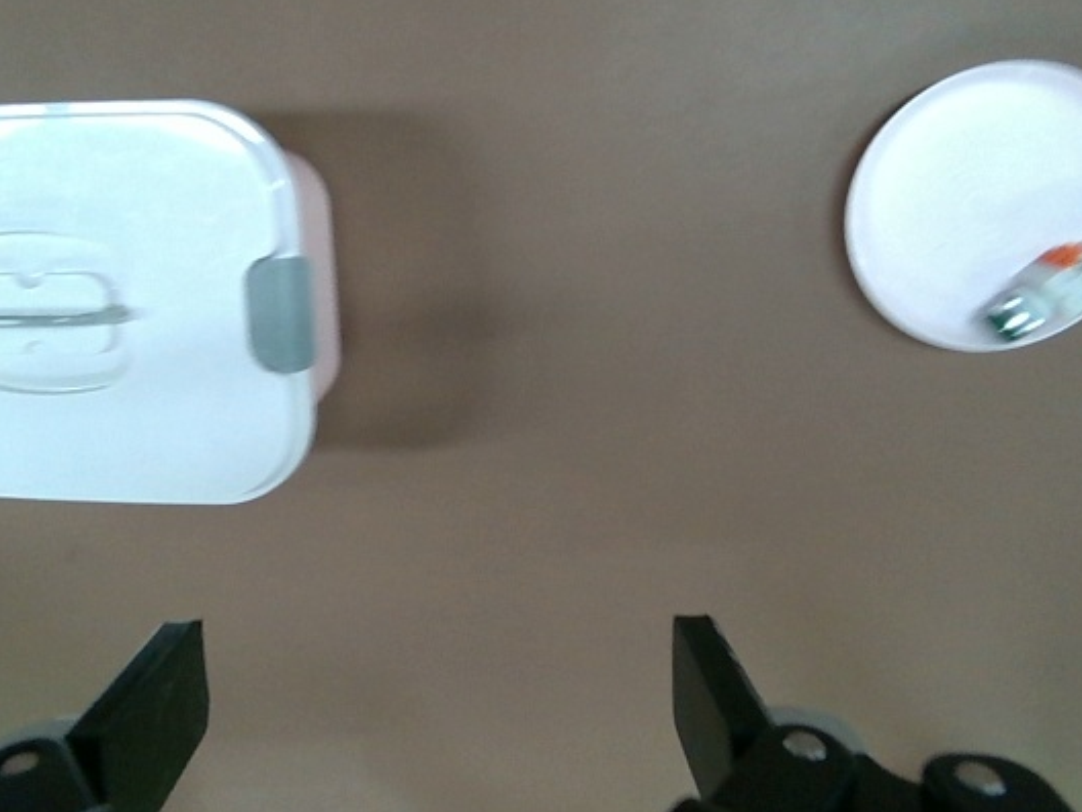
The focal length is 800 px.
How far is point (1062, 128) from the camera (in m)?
0.508
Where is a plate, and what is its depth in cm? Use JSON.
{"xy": [970, 187], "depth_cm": 52.4}
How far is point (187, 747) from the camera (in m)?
0.138
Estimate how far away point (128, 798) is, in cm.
11.6
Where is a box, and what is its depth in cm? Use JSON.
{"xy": [58, 308], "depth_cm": 47.0}
